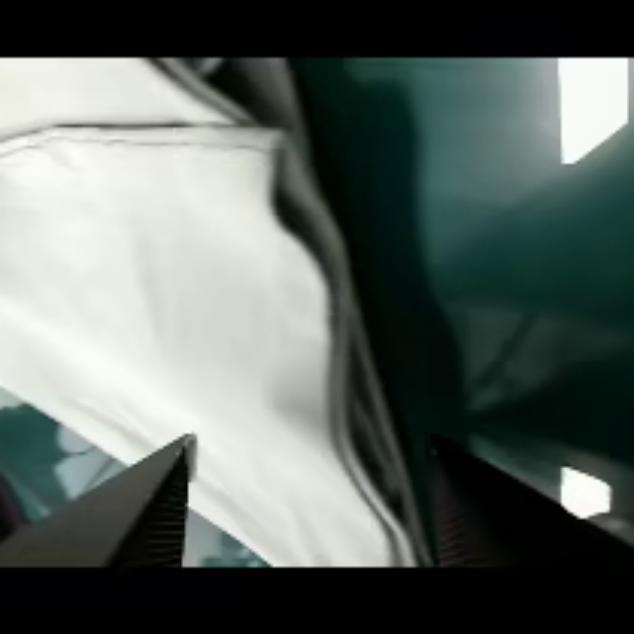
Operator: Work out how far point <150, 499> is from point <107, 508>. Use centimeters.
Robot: 1.1
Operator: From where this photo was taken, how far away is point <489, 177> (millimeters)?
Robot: 143
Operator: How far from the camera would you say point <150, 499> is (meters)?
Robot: 0.130
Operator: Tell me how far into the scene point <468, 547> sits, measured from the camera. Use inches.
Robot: 5.6
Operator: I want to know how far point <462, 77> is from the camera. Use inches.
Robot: 5.4
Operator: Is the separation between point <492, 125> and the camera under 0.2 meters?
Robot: Yes.
